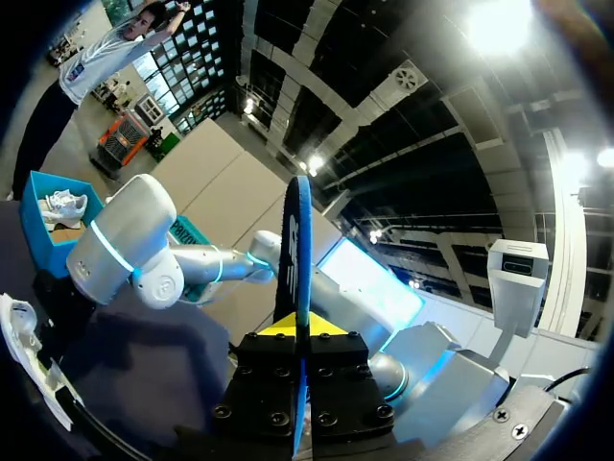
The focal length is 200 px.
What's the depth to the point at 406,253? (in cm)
692.4 cm

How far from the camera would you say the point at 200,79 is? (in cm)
500.4 cm

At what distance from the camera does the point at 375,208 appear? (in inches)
261.1 in

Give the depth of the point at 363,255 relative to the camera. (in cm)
195.3 cm

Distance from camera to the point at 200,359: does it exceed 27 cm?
yes

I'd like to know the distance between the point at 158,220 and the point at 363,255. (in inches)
75.3 in

